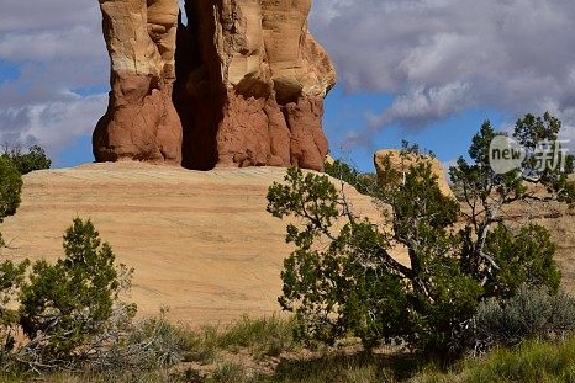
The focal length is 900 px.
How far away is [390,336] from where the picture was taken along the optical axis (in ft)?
45.1

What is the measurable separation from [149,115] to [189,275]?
385 inches

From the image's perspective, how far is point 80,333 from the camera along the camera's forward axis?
45.7 feet

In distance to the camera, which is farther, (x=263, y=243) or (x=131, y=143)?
(x=131, y=143)

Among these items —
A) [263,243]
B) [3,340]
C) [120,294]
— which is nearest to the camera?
[3,340]

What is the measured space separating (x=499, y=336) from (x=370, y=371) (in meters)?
1.97

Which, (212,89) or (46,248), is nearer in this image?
(46,248)

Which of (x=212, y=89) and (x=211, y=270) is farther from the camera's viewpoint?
(x=212, y=89)

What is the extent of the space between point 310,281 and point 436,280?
73.6 inches

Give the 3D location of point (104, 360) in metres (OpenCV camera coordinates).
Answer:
(-2.89, 2.66, 14.26)

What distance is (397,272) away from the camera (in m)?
14.7

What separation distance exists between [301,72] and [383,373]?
2507 centimetres

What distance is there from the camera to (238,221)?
2671 centimetres

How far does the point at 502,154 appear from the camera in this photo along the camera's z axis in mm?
14005

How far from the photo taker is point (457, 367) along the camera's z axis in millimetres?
13084

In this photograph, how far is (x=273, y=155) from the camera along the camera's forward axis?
3566cm

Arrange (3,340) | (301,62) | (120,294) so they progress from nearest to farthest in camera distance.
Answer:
(3,340) < (120,294) < (301,62)

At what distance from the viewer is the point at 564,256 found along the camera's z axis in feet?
73.2

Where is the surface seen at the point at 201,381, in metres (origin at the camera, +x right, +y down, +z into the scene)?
(-1.32, 2.92, 13.97)

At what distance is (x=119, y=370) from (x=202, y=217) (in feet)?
41.2

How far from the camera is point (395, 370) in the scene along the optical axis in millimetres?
13826

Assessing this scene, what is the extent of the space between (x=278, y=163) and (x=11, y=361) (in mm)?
22503

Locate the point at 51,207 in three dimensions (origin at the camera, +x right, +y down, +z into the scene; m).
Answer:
(-6.71, 0.45, 25.52)
